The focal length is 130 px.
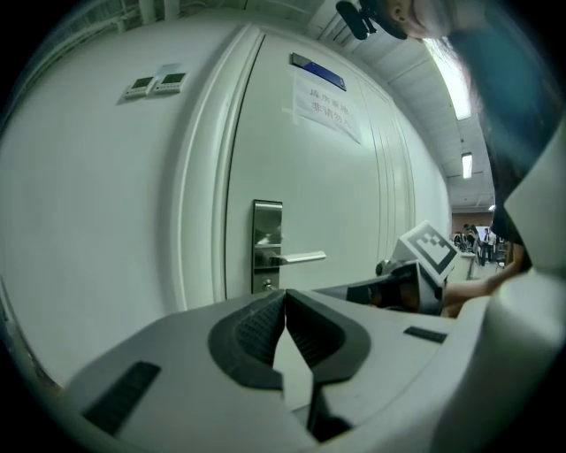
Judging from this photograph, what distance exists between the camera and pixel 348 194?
16.91 inches

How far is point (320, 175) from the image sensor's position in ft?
1.257

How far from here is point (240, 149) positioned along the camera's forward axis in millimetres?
295

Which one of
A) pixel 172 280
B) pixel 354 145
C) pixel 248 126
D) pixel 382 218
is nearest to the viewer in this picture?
pixel 172 280

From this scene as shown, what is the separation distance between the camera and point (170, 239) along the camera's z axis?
0.730 ft

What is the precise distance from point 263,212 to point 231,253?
0.120m

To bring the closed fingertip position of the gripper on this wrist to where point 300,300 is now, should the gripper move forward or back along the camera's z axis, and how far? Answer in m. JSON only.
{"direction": "back", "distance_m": 0.025}

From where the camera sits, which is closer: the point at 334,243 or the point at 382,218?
the point at 334,243

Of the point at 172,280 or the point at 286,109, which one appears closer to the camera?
the point at 172,280

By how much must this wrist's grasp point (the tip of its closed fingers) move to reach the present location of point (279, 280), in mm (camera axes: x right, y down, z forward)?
(-20, 93, 229)

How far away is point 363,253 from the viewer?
0.467m

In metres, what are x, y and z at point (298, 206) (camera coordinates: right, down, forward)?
(0.038, -0.051, 0.356)

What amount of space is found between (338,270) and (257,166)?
0.399 m

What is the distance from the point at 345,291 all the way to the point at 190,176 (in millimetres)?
331

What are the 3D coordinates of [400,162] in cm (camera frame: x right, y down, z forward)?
(69.4, -38.0, 61.0)

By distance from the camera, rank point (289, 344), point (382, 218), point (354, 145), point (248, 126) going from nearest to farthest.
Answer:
point (248, 126), point (289, 344), point (354, 145), point (382, 218)

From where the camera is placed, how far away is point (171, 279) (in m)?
0.224

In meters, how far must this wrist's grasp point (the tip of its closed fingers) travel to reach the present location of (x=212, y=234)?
0.237

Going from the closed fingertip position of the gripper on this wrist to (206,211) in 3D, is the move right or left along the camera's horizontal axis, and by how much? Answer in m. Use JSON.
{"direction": "left", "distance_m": 0.175}

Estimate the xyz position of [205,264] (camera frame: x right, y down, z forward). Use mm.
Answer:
(-173, 85, 265)

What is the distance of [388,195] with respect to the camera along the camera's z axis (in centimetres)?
54.0

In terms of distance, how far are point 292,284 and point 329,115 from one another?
1.935 feet

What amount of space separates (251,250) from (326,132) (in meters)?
0.447

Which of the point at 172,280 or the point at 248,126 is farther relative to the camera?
the point at 248,126

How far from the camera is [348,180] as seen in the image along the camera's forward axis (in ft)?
1.410

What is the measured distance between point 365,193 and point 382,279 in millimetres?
455

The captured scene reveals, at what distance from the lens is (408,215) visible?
24.85 inches
